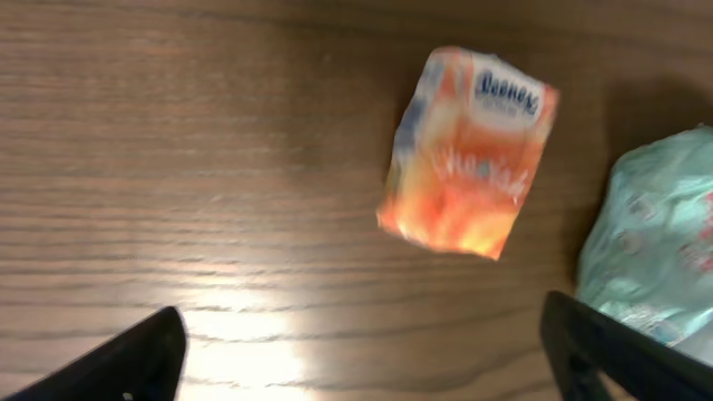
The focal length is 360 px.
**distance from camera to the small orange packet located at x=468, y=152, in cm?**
Approximately 13.7 cm.

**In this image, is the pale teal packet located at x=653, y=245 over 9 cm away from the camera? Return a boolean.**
True

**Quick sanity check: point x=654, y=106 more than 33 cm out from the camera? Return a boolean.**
False

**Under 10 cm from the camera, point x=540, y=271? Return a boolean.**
False

